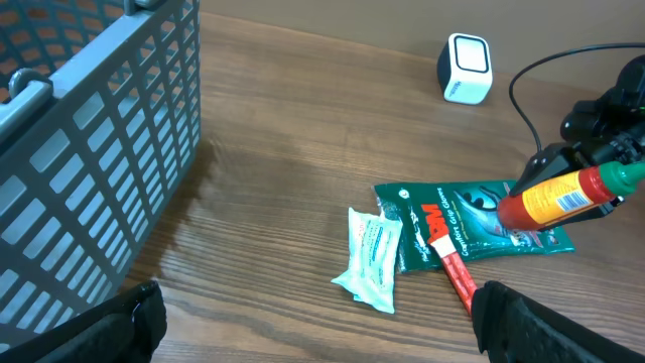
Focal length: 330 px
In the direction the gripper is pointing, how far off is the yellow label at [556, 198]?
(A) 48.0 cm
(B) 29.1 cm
B

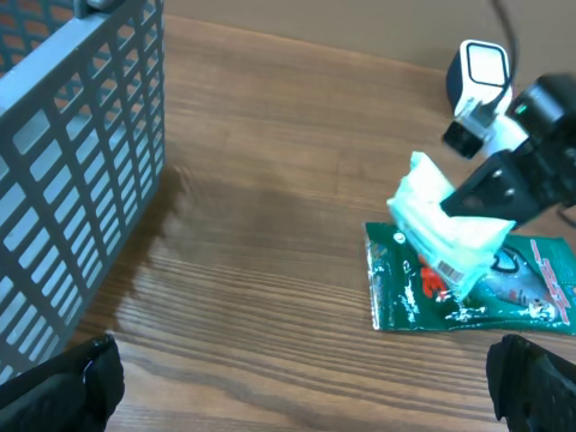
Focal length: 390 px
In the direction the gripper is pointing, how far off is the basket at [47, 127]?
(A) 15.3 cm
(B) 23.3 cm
A

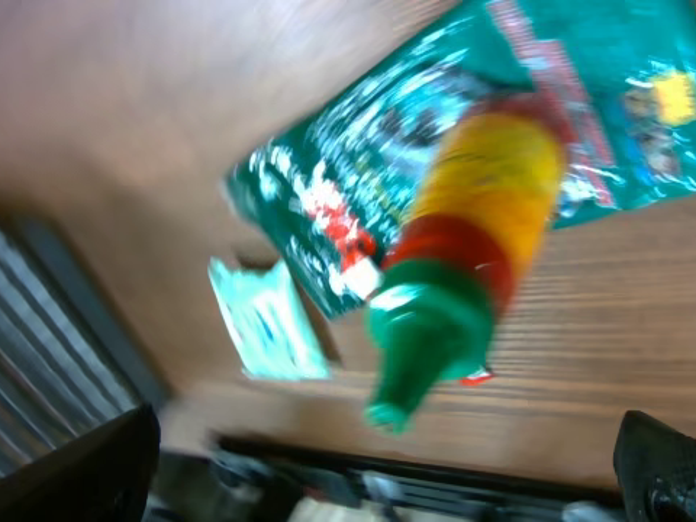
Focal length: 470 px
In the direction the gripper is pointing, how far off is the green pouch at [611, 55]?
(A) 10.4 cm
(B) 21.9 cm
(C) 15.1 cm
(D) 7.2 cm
C

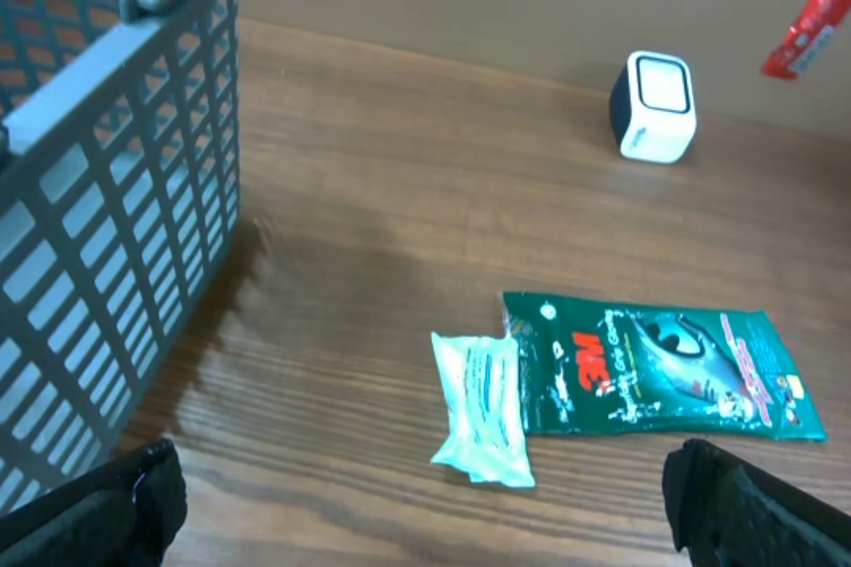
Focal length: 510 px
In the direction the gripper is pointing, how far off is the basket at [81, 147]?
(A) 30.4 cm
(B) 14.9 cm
B

